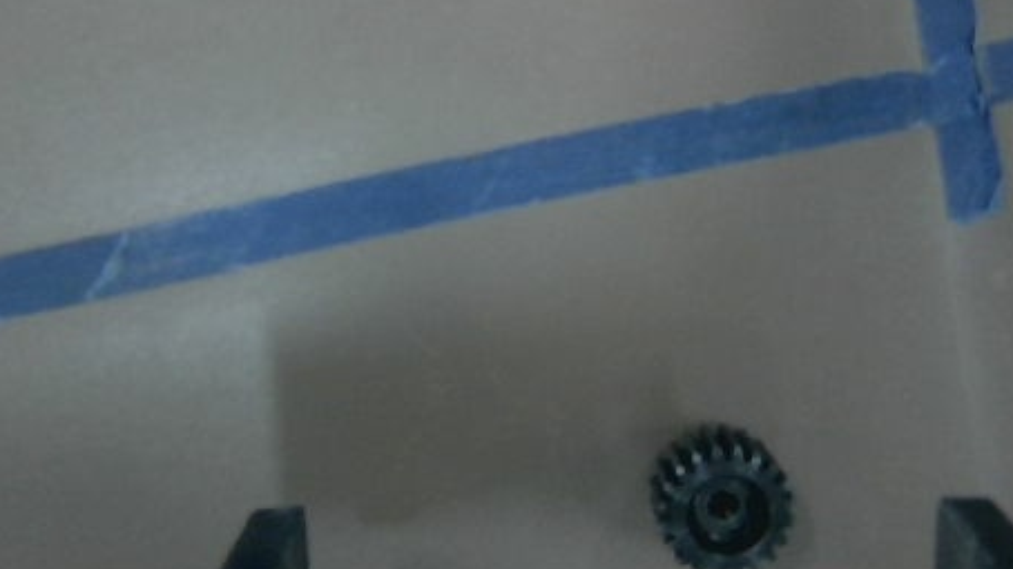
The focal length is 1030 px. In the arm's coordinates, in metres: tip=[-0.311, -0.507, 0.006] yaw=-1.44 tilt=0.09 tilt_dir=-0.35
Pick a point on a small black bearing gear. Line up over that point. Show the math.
Small black bearing gear: at (719, 487)
Going straight down, the gripper lands at: (607, 499)
Offset right in the picture ≈ 0.018 m
Offset up in the picture ≈ 0.004 m
Picture right, in the arm's axes = (cos(yaw), sin(yaw)) = (cos(-1.44), sin(-1.44)) = (0.130, -0.991)
Picture up, in the arm's axes = (-sin(yaw), cos(yaw)) = (0.991, 0.130)
Move = offset right × picture right + offset up × picture up = 0.018 × (0.130, -0.991) + 0.004 × (0.991, 0.130) = (0.006, -0.017) m
Target = tip + move = (-0.311, -0.507) + (0.006, -0.017) = (-0.305, -0.524) m
Distance to move = √(0.006² + (-0.017)²) = 0.018 m
Lined up already (within 0.02 m)? 0.018 < 0.02, so yes
